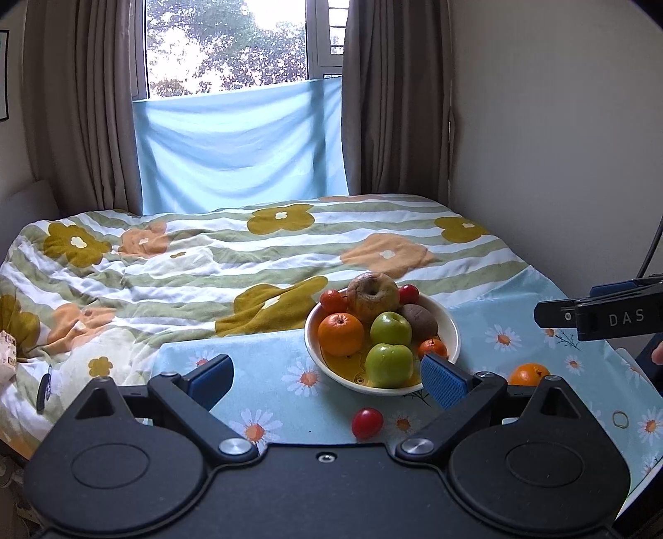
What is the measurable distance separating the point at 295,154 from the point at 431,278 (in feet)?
3.457

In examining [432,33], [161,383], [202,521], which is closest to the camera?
[202,521]

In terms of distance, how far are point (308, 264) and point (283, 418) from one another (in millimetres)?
642

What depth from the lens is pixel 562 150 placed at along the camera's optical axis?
73.2cm

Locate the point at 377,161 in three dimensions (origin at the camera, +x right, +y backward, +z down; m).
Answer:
(0.260, -1.464, -0.641)

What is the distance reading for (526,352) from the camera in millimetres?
369

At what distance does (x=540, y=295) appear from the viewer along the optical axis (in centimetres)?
47.3

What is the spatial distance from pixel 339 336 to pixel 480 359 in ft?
0.641

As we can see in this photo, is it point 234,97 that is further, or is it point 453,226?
point 234,97

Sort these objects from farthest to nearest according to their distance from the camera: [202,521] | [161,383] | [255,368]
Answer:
1. [255,368]
2. [161,383]
3. [202,521]

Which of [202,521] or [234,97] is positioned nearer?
[202,521]

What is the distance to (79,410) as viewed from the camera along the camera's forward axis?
0.066 meters

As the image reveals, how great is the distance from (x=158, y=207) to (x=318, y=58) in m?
1.154

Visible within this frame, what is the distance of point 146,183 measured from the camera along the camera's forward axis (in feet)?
4.536

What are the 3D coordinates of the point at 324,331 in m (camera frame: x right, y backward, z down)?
(-0.003, -0.368, 0.053)

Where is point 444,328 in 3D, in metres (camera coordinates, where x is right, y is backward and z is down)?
(0.156, -0.389, 0.055)

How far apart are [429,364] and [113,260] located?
119.2cm

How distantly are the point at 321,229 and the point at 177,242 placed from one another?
0.546 metres

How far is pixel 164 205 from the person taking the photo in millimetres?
1475

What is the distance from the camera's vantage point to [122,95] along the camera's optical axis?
39.52 inches

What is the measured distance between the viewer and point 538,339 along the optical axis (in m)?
0.386

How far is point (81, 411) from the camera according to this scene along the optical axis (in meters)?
0.066
